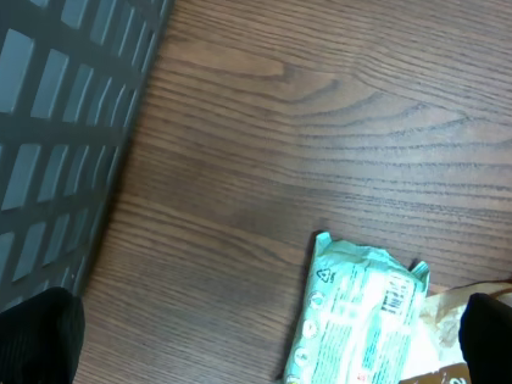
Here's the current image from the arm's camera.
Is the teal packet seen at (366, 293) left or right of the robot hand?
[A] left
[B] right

B

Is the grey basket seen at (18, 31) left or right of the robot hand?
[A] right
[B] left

B

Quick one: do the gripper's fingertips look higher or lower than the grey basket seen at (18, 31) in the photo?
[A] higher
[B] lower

B

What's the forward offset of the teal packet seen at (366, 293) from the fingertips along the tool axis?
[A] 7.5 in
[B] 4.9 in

B

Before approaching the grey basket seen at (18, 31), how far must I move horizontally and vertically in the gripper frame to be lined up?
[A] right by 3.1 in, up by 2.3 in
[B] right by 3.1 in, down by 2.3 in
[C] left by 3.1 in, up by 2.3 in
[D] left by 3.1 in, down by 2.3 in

C

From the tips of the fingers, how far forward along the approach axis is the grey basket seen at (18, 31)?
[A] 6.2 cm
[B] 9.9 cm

A

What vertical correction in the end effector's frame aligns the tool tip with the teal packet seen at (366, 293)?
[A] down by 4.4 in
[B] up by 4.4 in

A

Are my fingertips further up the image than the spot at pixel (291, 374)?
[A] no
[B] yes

B

